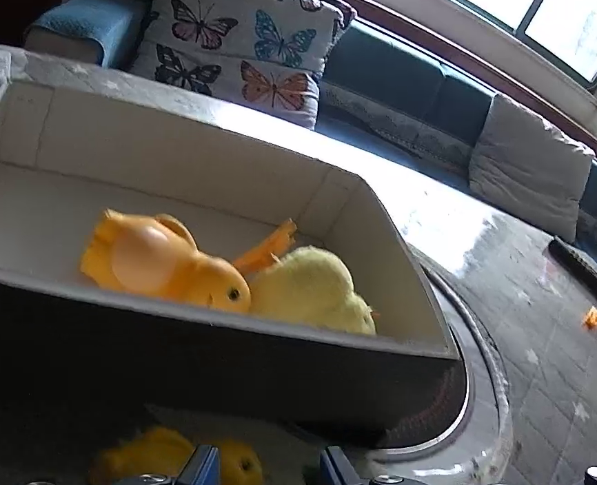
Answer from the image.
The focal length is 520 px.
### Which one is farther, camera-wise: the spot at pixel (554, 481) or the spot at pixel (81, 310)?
The spot at pixel (554, 481).

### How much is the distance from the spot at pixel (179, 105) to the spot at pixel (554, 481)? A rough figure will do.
About 20in.

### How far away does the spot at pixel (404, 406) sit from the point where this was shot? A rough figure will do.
About 11in.

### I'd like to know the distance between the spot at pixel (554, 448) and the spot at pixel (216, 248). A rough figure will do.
About 12in.

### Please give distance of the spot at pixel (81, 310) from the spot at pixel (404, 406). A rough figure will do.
About 7in.

